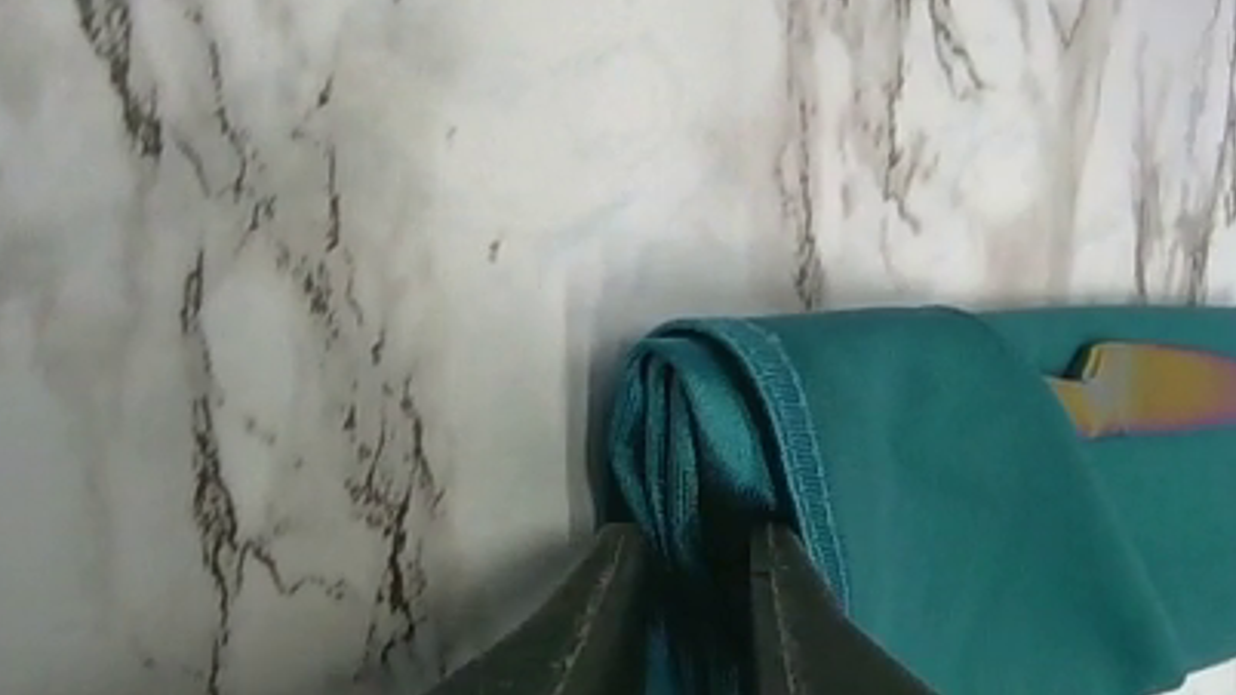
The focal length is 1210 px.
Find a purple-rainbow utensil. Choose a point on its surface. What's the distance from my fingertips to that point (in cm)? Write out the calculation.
Where the fingertips would meet: at (696, 553), depth ≈ 14.9 cm
Purple-rainbow utensil: at (1163, 389), depth ≈ 26.1 cm
Ahead = object depth - fingertip depth = 26.1 - 14.9 = 11.2 cm
Right of the fingertips ≈ 9.6 cm
Down from the fingertips ≈ -2.1 cm
Straight-line distance = √(ahead² + right² + down²) = √(11.2² + 9.6² + (-2.1)²) = 14.9 cm
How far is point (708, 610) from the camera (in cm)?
15.4
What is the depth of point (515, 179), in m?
0.14
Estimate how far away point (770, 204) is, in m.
0.18
